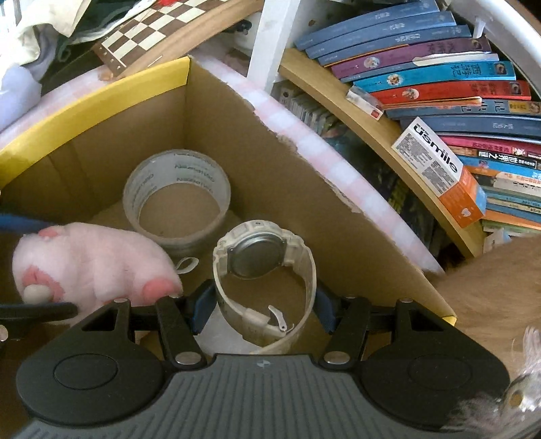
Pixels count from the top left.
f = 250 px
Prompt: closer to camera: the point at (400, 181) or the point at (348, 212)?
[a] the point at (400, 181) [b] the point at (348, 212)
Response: [b]

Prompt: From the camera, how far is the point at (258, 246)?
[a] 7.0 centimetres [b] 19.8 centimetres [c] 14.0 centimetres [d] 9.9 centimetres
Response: [c]

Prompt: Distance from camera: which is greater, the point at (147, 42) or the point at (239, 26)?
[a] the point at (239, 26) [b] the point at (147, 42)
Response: [a]

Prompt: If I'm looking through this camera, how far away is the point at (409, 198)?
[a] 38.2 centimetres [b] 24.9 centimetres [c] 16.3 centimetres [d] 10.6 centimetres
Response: [a]

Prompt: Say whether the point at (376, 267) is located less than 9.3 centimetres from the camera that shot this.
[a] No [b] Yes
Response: [a]

